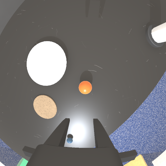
Question: Judging by depth only, is the coaster at pixel x=45, y=106 nearer to the viewer than the ball at pixel x=85, y=87?
Answer: no

Question: how far apart the coaster at pixel x=45, y=106 and the surface at x=124, y=132
Roughly is fine.
Answer: about 1225 millimetres

Question: Tell me how far into the scene the plate at pixel x=46, y=63 sits, measured from the camera. Roughly is fine.
Answer: about 290 millimetres

Question: Say the depth of the surface at x=135, y=92. Roughly is fine.
Answer: about 303 millimetres

Question: i need the depth for the surface at x=64, y=15
Roughly is fine.
Answer: about 261 millimetres

Question: Along the viewing direction, how far away is the surface at x=124, y=132? Roughly is fine.
Answer: about 1104 millimetres

